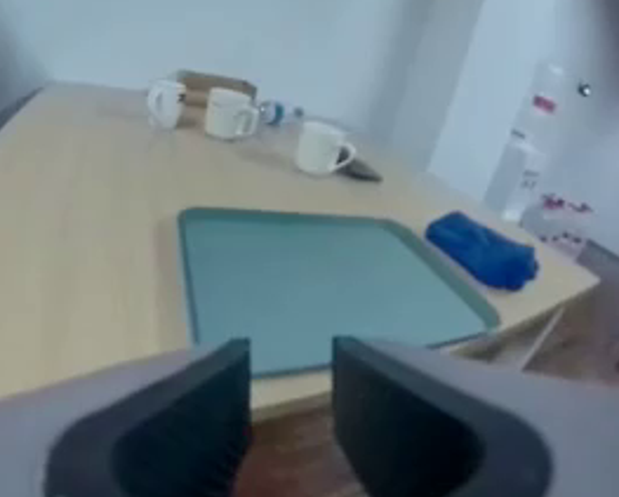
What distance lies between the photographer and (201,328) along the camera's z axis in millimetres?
277

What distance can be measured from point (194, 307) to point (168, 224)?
5.28 inches

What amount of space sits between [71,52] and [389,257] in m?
0.952

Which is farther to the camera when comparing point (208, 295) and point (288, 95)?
point (288, 95)

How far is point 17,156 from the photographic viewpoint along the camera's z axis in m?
0.388

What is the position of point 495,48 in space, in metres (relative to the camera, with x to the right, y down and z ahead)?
(0.728, -0.719, 1.132)

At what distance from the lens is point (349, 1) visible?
1012 mm

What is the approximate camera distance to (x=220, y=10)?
85.5cm

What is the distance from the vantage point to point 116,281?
0.939ft

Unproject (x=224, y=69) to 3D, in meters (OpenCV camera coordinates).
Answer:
(-0.257, -0.546, 0.969)

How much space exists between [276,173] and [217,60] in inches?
22.69

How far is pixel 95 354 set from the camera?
0.224 meters

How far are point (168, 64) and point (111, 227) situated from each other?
0.766 m

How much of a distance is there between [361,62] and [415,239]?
0.930 metres

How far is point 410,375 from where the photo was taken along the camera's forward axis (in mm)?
91

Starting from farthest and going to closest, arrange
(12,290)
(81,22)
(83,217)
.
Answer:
(81,22) > (83,217) > (12,290)

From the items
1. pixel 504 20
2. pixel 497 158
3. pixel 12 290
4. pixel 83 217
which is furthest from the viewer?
pixel 497 158

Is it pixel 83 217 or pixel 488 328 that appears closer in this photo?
pixel 83 217

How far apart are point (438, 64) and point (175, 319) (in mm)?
1320

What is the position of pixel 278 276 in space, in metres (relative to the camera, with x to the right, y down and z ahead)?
(-0.031, 0.030, 0.369)

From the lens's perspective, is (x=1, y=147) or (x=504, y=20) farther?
(x=504, y=20)

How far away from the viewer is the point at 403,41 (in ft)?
3.940

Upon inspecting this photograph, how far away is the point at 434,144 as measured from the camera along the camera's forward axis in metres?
1.266
